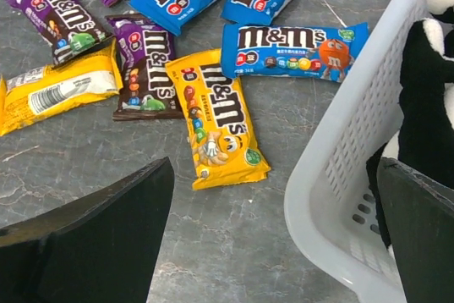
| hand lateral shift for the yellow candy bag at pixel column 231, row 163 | left by 4 centimeters |
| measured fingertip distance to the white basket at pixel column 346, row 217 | 16 centimeters |
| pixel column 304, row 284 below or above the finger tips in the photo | below |
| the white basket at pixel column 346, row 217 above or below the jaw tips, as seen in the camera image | below |
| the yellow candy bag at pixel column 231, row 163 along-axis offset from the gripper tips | 8 centimeters |
